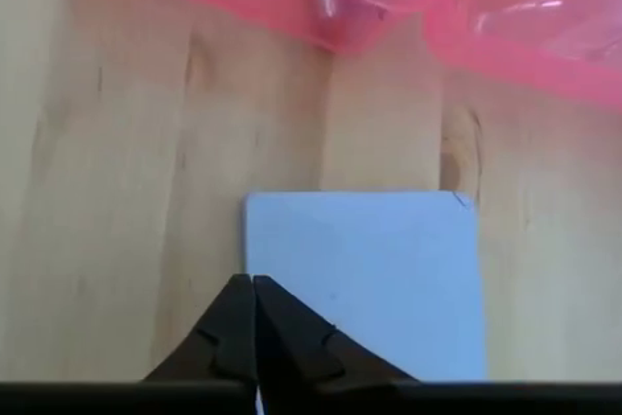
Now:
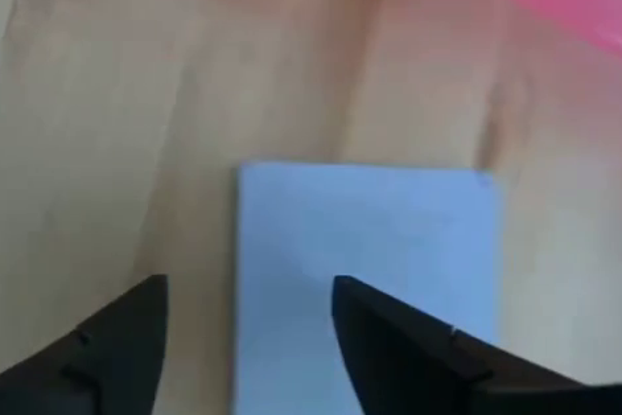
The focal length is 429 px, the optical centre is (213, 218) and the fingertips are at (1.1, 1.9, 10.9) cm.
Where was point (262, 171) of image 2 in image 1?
[263, 200]
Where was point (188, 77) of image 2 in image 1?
[182, 144]
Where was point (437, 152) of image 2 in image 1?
[406, 179]
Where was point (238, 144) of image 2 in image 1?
[233, 186]
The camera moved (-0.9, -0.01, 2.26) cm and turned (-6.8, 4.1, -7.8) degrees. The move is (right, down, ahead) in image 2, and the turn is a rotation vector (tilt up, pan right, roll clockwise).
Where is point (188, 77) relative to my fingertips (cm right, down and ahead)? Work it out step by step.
Same point in image 1: (182, 144)
Lens distortion: small
Without the rotation = (182, 144) rotated by (6.8, -4.1, 7.8) degrees = (164, 84)
Parallax in x = 164 − 188 = -24 px
Pixels from centre = 164 − 213 = -49 px
Depth = (focal length × move right − pixels from centre × move ahead) ÷ parallax = (429 × (-0.9) − (-49) × 2.26) ÷ (-24) = (-386.1 − (-110.74)) ÷ (-24) = -275.36 ÷ (-24) = 11.5 cm
Right of the camera = (x − centre x) × depth ÷ focal length = (188 − 213) × 11.5 ÷ 429 = -0.7 cm
Down from the camera = (y − centre y) × depth ÷ focal length = (77 − 218) × 11.5 ÷ 429 = -3.8 cm
Offset = (right, down, depth) − fingertips = (-0.7, -3.8, 11.5) − (1.1, 1.9, 10.9) = (-1.8, -5.7, 0.6) cm
Would the fingertips close on that exact spot? no
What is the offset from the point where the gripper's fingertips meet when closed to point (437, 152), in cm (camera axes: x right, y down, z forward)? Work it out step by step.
Same point in image 1: (406, 179)
Lens distortion: small
Without the rotation = (406, 179) rotated by (6.8, -4.1, 7.8) degrees = (379, 153)
Parallax in x = 379 − 437 = -58 px
Pixels from centre = 379 − 213 = 166 px
Depth = (focal length × move right − pixels from centre × move ahead) ÷ parallax = (429 × (-0.9) − 166 × 2.26) ÷ (-58) = (-386.1 − 375.16) ÷ (-58) = -761.26 ÷ (-58) = 13.1 cm
Right of the camera = (x − centre x) × depth ÷ focal length = (437 − 213) × 13.1 ÷ 429 = 6.8 cm
Down from the camera = (y − centre y) × depth ÷ focal length = (152 − 218) × 13.1 ÷ 429 = -2.0 cm
Offset = (right, down, depth) − fingertips = (6.8, -2.0, 13.1) − (1.1, 1.9, 10.9) = (5.7, -3.9, 2.2) cm
Would the fingertips close on that exact spot? no
